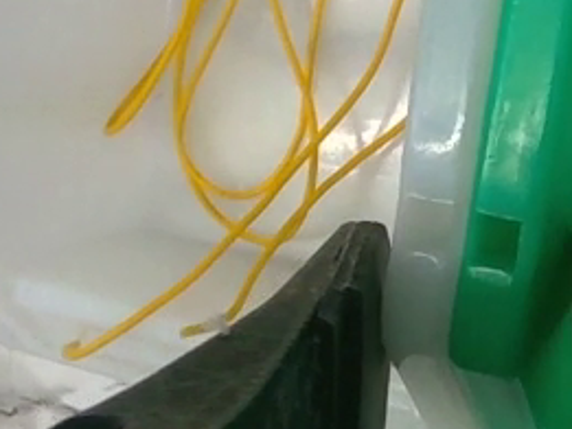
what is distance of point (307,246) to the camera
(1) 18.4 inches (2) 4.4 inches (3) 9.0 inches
3
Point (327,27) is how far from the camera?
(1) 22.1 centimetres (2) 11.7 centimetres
1
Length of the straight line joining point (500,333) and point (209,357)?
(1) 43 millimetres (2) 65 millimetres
1
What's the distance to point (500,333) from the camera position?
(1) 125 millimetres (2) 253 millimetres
1
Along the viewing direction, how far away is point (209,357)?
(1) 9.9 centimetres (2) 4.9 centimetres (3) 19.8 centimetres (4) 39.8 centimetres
1
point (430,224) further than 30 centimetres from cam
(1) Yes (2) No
2
